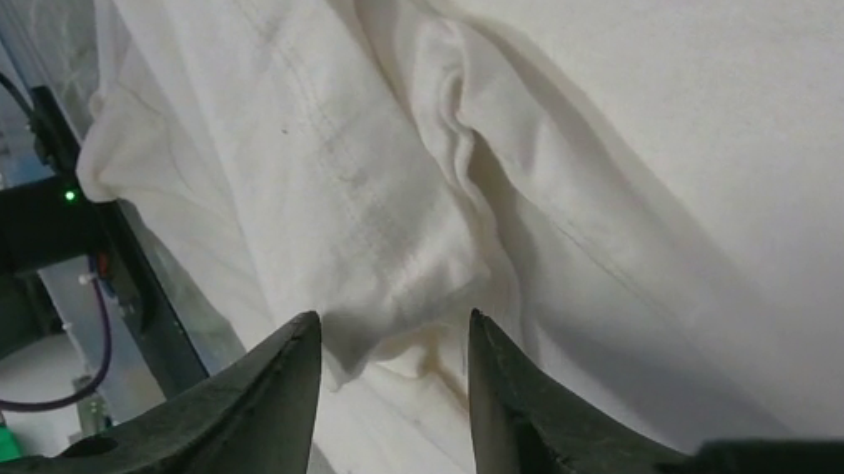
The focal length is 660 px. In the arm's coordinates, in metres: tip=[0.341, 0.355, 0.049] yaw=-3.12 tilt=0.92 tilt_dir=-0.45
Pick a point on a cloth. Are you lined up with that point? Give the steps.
Cloth: pixel (596, 98)
Spot straight below the gripper: (392, 327)
Offset right in the image ~ 0.030 m
Offset up in the image ~ 0.055 m
Image right, in the arm's axes = (cos(yaw), sin(yaw)) = (cos(-3.12), sin(-3.12)) = (-1.000, -0.022)
Image up, in the arm's axes = (-sin(yaw), cos(yaw)) = (0.022, -1.000)
Move = offset right * image right + offset up * image up = 0.030 * (-1.000, -0.022) + 0.055 * (0.022, -1.000) = (-0.029, -0.056) m
Target = tip + move = (0.341, 0.355) + (-0.029, -0.056) = (0.312, 0.299) m
Length of the move = sqrt((-0.029)**2 + (-0.056)**2) = 0.063 m
Lined up (within 0.02 m)? 0.063 >= 0.02, so no
